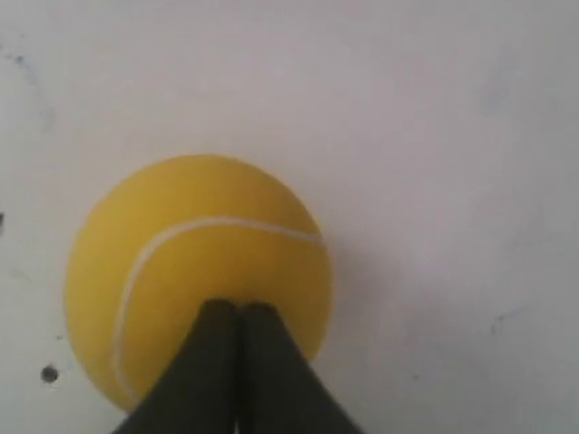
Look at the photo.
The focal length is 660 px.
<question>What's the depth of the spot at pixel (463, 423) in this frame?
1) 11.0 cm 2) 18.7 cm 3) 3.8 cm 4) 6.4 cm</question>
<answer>2</answer>
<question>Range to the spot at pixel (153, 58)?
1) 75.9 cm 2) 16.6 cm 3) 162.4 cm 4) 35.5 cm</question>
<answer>2</answer>
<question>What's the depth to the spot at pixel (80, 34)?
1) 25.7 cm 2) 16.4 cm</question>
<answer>2</answer>
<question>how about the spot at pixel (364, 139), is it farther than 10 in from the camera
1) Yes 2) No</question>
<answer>2</answer>
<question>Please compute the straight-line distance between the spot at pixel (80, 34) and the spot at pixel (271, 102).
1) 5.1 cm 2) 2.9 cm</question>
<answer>1</answer>
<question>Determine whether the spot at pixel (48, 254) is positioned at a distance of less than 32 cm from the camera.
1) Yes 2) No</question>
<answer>1</answer>
